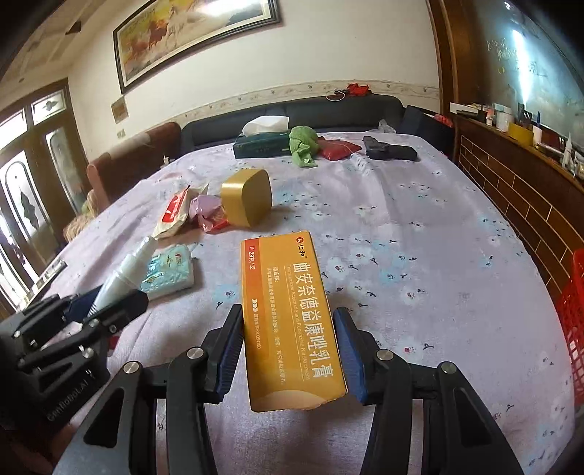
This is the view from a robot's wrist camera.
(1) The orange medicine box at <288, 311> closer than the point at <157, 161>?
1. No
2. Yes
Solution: 2
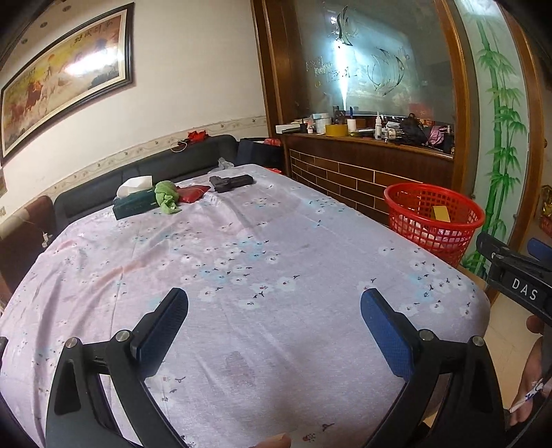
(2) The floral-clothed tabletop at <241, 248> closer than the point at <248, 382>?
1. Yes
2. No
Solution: 2
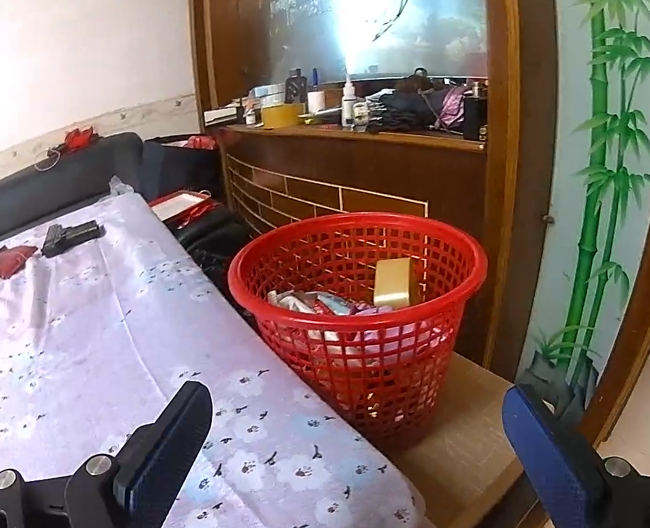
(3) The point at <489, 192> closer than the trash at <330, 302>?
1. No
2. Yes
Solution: 1
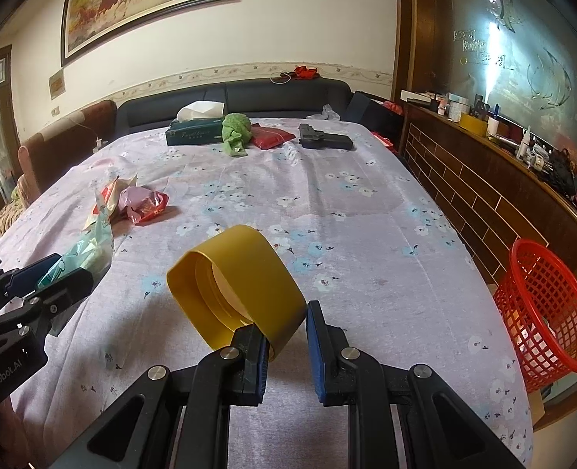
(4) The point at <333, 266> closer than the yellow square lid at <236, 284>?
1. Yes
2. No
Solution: 2
